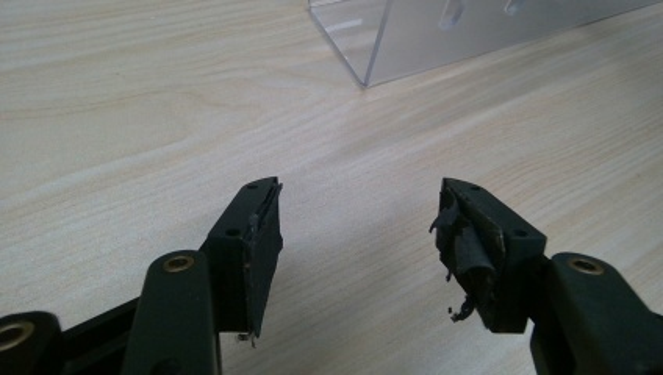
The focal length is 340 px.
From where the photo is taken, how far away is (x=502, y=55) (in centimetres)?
18.4

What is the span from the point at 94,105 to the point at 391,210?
12.6 centimetres

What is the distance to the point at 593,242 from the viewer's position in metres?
0.135

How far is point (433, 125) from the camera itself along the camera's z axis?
154 millimetres

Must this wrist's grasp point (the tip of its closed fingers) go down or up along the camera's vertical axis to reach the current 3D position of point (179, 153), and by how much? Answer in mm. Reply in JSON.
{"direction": "up", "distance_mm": 21}

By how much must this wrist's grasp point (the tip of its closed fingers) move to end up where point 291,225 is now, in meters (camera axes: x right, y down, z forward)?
(-0.024, 0.006, 0.009)

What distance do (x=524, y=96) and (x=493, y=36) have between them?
1.43 inches

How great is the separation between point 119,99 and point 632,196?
22.5cm

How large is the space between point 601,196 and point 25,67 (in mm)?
252

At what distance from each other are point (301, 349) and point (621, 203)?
0.486 feet

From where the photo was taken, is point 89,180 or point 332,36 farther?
point 332,36

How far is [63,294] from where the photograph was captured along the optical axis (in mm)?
103

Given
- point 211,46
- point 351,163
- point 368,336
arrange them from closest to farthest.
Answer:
point 368,336 < point 351,163 < point 211,46

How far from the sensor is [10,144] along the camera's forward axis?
0.405 ft

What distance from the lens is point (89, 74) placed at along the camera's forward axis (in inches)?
5.66

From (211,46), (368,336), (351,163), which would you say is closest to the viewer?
(368,336)

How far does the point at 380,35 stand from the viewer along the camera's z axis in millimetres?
136

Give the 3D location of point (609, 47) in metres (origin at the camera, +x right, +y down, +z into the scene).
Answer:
(0.165, -0.083, 0.200)

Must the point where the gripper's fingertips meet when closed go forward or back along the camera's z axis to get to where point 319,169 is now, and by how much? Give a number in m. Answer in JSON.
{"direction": "forward", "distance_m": 0.022}

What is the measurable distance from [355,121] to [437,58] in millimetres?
59

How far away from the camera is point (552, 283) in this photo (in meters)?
0.060

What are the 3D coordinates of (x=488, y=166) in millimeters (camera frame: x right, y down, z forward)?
(68, -9, 147)

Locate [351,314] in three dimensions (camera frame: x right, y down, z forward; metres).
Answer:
(0.006, 0.041, 0.111)

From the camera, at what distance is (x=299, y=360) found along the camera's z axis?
10.3cm

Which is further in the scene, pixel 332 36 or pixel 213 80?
pixel 332 36

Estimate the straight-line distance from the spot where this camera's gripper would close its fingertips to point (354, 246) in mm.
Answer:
16
